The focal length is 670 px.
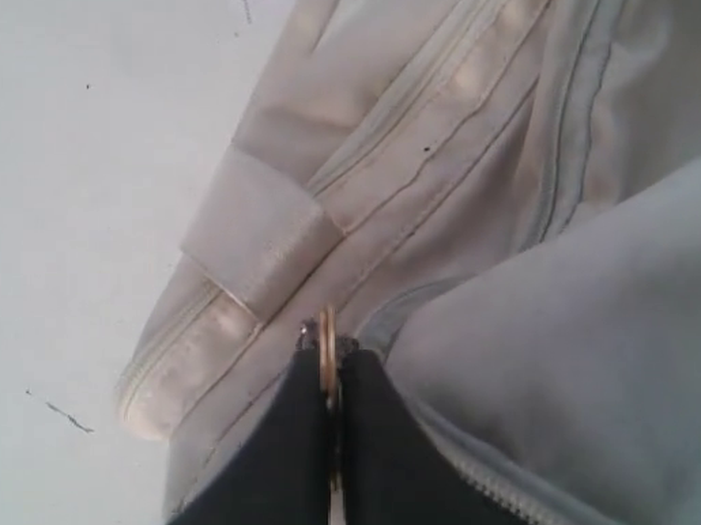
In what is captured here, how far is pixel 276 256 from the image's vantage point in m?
0.198

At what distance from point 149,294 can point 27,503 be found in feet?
0.381

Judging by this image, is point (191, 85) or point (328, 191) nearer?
point (328, 191)

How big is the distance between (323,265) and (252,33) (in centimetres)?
19.0

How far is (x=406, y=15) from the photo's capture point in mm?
233

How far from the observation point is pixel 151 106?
0.352 metres

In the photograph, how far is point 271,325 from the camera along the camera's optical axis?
0.198 meters

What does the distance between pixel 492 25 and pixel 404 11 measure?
0.031 m

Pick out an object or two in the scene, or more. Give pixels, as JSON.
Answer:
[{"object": "small metal ring", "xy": [328, 331]}]

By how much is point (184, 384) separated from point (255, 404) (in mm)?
24

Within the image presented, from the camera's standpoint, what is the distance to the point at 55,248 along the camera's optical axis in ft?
1.162

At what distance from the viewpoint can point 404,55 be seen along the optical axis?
0.231 metres

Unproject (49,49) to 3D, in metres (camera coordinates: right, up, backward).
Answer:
(-0.171, 0.121, -0.370)

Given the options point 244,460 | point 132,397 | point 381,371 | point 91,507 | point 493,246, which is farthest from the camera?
point 91,507

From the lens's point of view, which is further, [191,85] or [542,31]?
[191,85]

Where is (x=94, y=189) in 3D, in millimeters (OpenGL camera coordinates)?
(-136, 39, -352)

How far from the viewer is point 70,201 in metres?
0.355

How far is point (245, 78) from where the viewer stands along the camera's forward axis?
34.3cm
